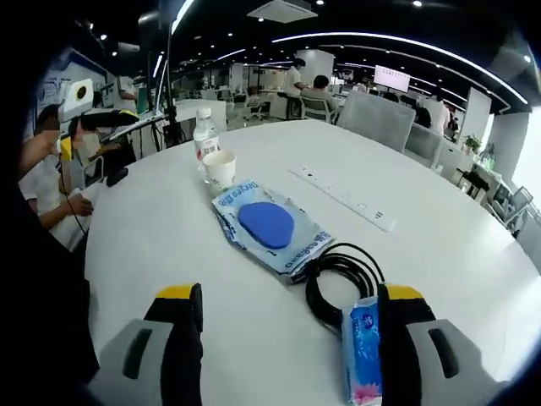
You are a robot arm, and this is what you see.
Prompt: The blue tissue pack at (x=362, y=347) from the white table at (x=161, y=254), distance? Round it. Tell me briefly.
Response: Close to 32 cm.

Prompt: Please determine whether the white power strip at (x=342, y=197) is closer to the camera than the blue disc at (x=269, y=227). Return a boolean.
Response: False

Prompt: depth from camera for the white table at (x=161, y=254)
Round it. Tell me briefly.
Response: Roughly 25 cm from the viewpoint.

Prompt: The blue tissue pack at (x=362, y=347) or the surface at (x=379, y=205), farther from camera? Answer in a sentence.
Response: It's the surface at (x=379, y=205).

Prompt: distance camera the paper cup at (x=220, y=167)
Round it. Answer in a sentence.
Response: Its depth is about 31 cm.

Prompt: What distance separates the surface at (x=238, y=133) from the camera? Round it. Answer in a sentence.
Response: It's roughly 73 cm from the lens.

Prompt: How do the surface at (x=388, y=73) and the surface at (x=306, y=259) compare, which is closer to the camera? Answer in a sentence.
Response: The nearer one is the surface at (x=306, y=259).

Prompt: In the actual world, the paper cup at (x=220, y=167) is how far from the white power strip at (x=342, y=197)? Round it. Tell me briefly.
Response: Roughly 28 cm in a straight line.

